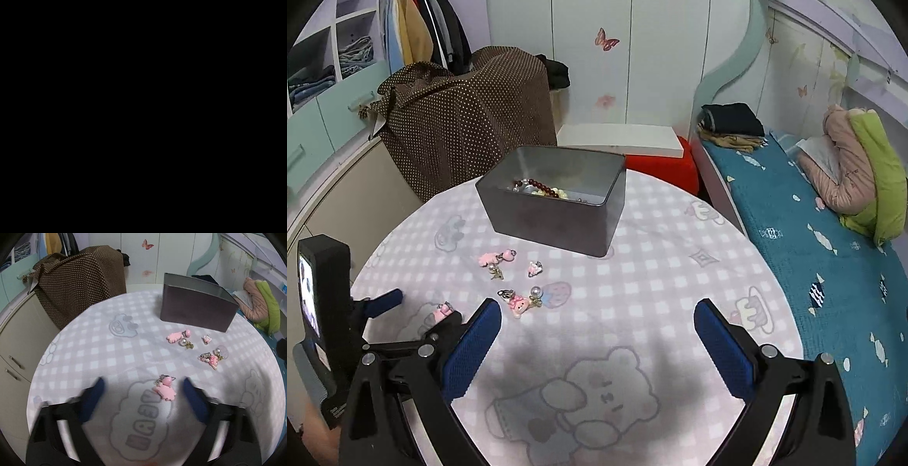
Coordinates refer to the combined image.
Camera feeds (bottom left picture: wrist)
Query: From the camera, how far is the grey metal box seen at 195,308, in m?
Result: 0.156 m.
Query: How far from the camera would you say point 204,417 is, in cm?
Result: 6.3 cm.
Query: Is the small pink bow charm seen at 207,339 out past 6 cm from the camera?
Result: Yep.
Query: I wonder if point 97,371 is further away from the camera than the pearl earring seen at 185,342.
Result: Nope.
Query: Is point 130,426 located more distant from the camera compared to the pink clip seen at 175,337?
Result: Nope.
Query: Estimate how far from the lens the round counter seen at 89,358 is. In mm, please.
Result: 140 mm.
